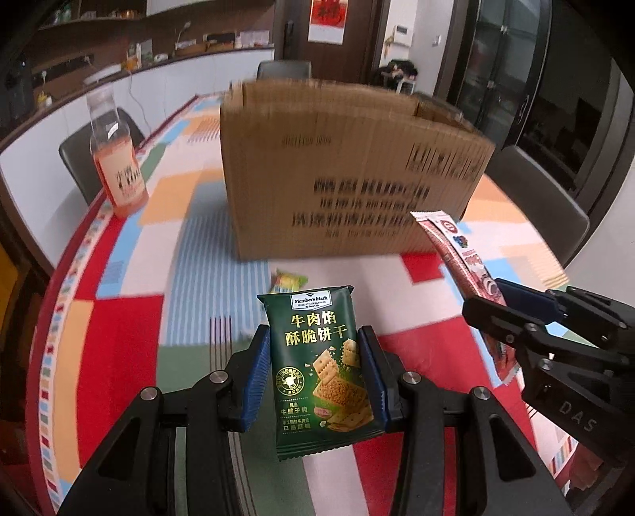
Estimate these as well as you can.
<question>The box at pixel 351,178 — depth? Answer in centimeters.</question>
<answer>17.3 centimeters</answer>
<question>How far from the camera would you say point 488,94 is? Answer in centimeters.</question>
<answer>98.6 centimeters</answer>
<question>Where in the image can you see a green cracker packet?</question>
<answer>322,369</answer>
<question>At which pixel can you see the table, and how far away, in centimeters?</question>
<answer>377,291, 22.9 centimeters</answer>
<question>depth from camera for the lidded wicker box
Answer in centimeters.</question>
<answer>no lidded wicker box visible</answer>
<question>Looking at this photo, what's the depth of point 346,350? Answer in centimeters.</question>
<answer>11.1 centimeters</answer>
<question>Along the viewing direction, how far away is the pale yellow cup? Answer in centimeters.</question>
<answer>pale yellow cup not found</answer>
